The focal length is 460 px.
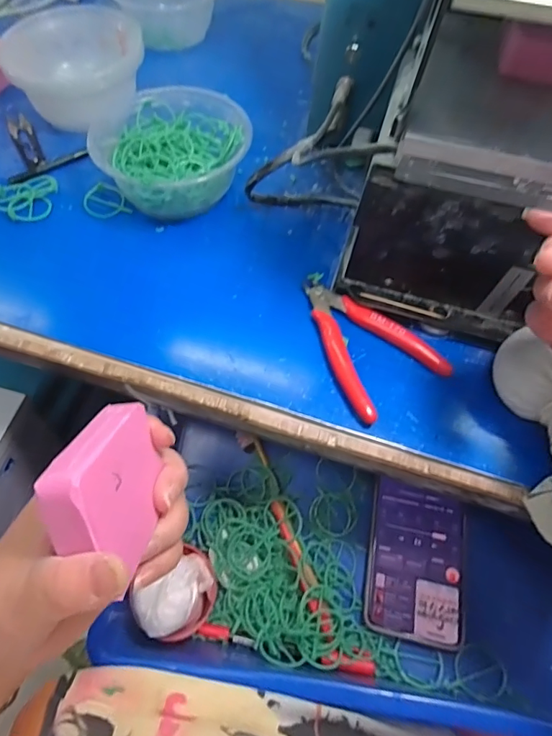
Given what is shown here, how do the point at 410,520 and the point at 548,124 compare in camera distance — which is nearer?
the point at 548,124

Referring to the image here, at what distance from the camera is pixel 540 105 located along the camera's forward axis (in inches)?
9.82

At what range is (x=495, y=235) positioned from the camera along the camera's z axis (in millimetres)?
280

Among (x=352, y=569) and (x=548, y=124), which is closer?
(x=548, y=124)

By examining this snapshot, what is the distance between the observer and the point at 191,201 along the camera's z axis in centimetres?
37.6

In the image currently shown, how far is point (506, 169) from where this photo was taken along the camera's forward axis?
215 mm

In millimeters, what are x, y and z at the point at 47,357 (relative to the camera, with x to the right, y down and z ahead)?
(-169, -8, 324)

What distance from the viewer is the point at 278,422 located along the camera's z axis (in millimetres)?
316

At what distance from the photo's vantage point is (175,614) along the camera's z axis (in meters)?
0.354

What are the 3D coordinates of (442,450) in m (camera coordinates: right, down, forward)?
(0.106, 0.051, 0.312)

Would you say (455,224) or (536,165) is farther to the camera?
(455,224)

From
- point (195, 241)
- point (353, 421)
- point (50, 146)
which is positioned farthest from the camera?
point (50, 146)

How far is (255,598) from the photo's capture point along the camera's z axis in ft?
1.307

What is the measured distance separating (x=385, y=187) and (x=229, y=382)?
16.2cm

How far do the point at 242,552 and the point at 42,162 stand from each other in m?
0.407

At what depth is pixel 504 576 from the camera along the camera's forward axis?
415 mm

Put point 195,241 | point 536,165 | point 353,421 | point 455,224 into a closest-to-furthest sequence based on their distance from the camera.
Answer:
point 536,165 < point 455,224 < point 353,421 < point 195,241

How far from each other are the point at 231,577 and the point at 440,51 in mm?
419

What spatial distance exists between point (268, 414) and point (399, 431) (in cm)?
8.6

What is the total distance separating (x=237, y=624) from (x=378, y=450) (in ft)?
0.657

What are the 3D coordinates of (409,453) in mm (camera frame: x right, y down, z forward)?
(85, 54, 312)

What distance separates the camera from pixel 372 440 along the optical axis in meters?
0.314

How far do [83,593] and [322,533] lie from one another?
0.282 metres
